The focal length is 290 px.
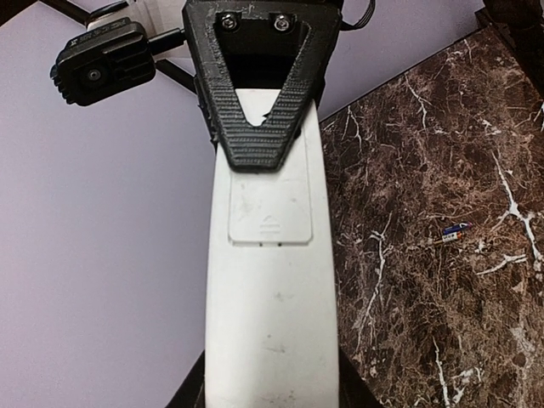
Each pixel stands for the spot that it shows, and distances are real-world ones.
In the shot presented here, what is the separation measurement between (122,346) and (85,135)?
0.480 meters

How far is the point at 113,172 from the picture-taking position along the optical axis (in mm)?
610

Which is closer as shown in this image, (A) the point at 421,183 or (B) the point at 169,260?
(A) the point at 421,183

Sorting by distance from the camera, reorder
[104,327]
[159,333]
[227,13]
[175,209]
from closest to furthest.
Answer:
[227,13] → [104,327] → [159,333] → [175,209]

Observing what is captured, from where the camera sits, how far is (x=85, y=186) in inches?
21.95

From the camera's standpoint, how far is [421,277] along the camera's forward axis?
0.360 m

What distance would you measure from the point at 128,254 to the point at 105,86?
0.527m

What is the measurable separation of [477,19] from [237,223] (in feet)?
2.516

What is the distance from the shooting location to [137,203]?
628 millimetres

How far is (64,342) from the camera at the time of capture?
43.4 centimetres

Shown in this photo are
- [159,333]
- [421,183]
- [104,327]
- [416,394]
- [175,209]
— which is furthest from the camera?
[175,209]

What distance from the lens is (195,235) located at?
2.290 feet

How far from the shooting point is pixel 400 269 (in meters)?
0.394

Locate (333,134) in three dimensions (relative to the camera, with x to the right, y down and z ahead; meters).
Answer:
(0.172, -0.176, 0.704)

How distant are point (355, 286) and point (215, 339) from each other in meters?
0.422

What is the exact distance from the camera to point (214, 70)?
92 millimetres

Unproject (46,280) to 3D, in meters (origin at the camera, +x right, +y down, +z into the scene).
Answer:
(-0.432, 0.149, 0.452)

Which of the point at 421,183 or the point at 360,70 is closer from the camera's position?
the point at 421,183

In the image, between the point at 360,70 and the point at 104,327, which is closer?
the point at 104,327

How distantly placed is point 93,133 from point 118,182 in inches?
5.53

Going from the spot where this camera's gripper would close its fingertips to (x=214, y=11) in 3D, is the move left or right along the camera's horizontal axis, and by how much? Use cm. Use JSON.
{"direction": "left", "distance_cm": 2.2}

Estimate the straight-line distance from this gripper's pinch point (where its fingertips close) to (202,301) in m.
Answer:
0.605

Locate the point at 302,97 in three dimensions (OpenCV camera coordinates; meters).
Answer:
(0.012, -0.036, 0.092)

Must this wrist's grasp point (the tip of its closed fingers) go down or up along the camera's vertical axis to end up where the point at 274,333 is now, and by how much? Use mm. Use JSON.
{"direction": "up", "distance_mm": 22}

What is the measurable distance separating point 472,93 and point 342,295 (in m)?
0.427

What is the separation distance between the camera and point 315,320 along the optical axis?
7.0cm

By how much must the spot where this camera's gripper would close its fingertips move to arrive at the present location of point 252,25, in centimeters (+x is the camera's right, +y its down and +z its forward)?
(-0.7, -12.4, 0.7)
